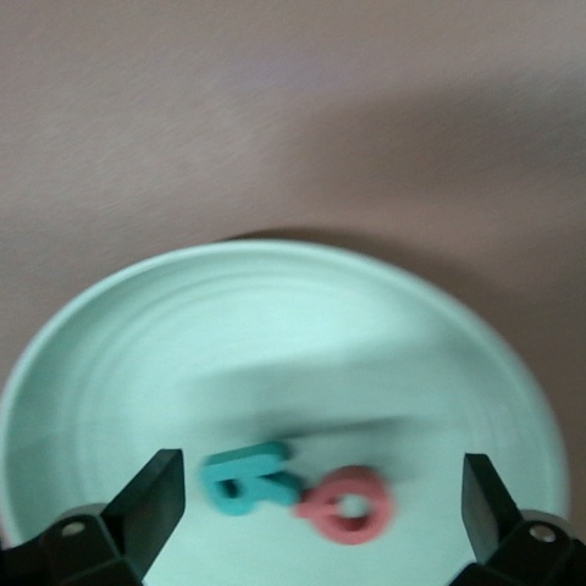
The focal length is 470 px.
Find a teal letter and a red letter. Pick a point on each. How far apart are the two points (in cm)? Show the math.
Teal letter: pixel (249, 480), depth ~ 18.3 cm
Red letter: pixel (348, 501), depth ~ 19.2 cm
Difference in the image plane ~ 4.0 cm
Depth difference = 19.2 - 18.3 = 0.9 cm
Straight-line distance = sqrt(difference in the image plane**2 + depth difference**2) = sqrt(4.0**2 + 0.9**2) = 4.1 cm
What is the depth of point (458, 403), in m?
0.175
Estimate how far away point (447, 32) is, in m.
0.145
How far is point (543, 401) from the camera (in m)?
0.182
